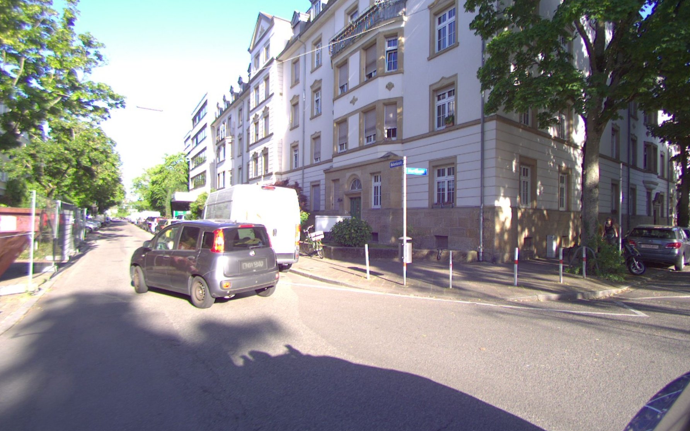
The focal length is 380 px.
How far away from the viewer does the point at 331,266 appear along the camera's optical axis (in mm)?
11972

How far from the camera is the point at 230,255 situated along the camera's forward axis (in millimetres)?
6601

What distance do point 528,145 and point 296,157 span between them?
17.9m

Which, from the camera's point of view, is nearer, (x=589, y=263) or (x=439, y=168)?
(x=589, y=263)

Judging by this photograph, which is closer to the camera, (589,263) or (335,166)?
(589,263)

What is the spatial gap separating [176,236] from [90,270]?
6219 mm

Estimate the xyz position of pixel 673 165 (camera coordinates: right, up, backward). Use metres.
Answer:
(27.44, 4.06, -31.89)

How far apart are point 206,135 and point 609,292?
5271cm

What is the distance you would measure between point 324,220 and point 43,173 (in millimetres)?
24558

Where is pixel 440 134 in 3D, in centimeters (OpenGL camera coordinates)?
(396, 322, -1588)

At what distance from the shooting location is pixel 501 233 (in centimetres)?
1360

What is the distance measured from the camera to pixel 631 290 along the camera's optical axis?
9.33m

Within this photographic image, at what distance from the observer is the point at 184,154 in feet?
230

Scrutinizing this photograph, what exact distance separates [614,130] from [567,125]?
6.30m

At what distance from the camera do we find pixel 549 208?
16.2 metres

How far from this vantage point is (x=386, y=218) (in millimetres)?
17730

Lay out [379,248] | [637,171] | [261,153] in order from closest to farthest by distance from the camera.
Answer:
[379,248]
[637,171]
[261,153]

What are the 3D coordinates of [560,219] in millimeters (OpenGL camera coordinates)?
(9535, -159, -16945)

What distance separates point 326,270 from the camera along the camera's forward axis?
11268mm

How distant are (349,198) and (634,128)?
63.1ft

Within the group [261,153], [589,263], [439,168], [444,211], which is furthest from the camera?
[261,153]

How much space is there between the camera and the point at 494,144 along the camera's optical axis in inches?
535
